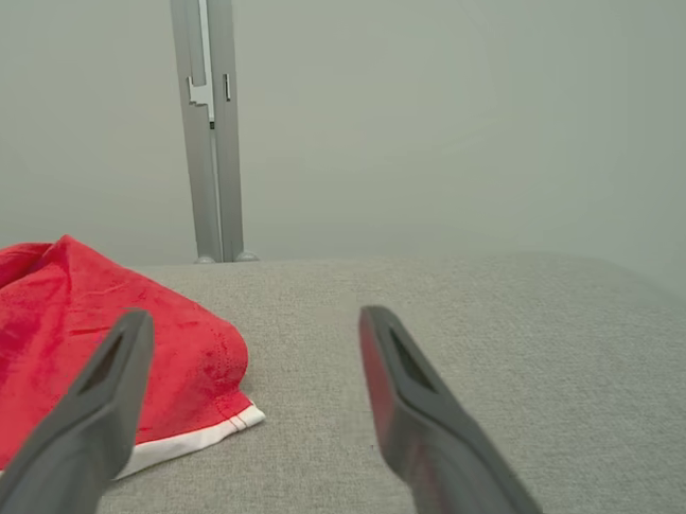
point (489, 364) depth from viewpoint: 35 centimeters
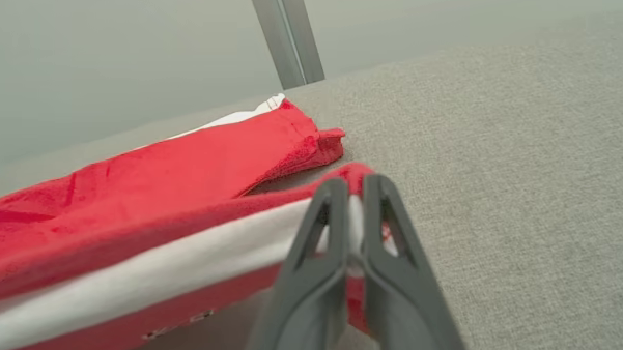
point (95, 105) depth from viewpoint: 85 centimeters
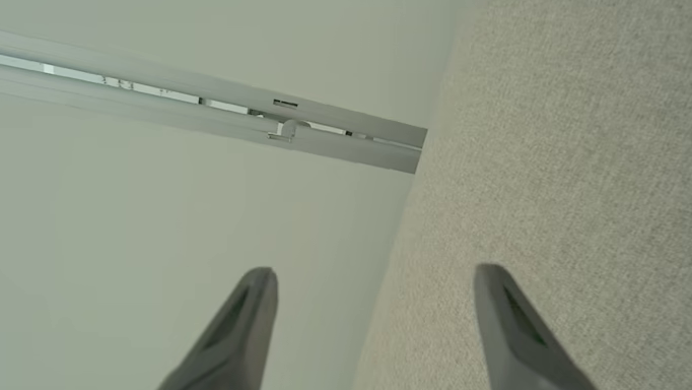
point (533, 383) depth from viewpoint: 8 centimeters
